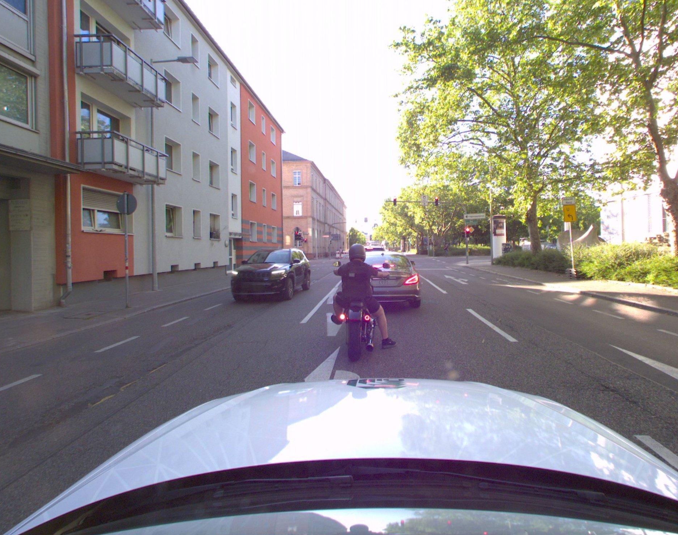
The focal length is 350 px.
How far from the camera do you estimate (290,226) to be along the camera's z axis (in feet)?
162

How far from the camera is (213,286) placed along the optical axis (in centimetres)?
1576

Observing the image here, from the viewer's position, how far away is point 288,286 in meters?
11.3

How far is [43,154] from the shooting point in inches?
389

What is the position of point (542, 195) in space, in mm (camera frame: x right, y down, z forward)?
(12965, -4532, 20807)

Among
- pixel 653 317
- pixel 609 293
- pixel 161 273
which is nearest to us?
pixel 653 317

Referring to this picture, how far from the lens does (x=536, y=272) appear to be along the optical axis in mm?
17546

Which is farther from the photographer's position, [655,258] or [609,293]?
[655,258]

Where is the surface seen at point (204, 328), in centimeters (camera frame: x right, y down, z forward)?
(-270, 121, 755)

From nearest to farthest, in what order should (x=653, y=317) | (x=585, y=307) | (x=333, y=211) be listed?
(x=653, y=317)
(x=585, y=307)
(x=333, y=211)

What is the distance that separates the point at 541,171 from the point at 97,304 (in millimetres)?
20937

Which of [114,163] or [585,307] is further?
[114,163]

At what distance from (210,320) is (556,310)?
26.3ft

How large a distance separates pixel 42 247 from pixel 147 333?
502 centimetres

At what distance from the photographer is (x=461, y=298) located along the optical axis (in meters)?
10.0

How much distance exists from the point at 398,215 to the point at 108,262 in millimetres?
61655

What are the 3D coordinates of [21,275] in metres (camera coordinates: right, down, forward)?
(-7.99, 0.17, 9.74)

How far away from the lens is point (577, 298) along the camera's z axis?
9.69 meters

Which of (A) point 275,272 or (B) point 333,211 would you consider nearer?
(A) point 275,272

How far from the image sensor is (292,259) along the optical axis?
42.8 feet

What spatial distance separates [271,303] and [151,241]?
6.34 metres

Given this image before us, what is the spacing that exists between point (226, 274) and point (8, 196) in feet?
38.4

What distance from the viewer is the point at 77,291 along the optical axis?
36.1 ft
